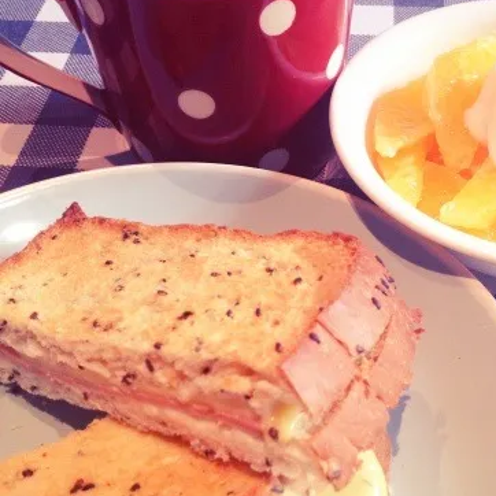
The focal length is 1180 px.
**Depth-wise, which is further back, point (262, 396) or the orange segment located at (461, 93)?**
the orange segment located at (461, 93)

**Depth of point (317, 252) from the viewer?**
35.3 centimeters

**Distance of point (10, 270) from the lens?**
36.3 centimeters

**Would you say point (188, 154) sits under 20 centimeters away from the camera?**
no

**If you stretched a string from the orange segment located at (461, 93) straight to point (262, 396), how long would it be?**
12.3 centimeters

